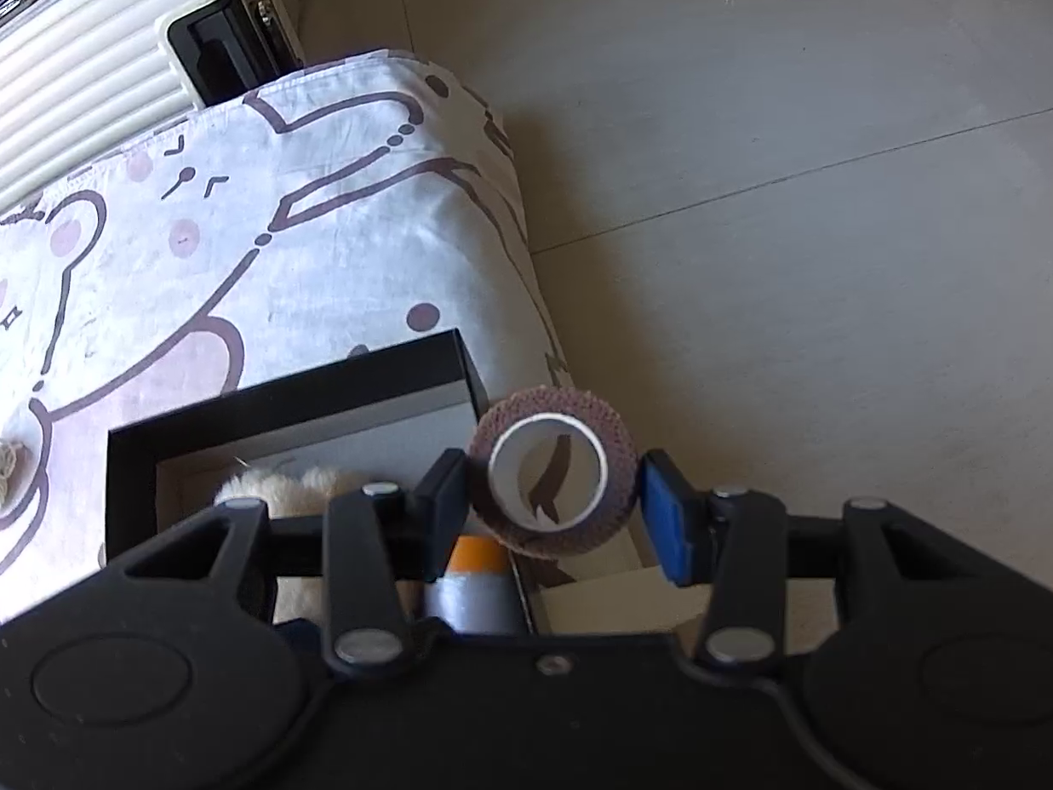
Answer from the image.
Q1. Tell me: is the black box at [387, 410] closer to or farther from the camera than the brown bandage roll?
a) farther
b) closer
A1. a

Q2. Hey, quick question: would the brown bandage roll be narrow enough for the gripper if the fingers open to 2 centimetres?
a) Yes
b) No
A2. b

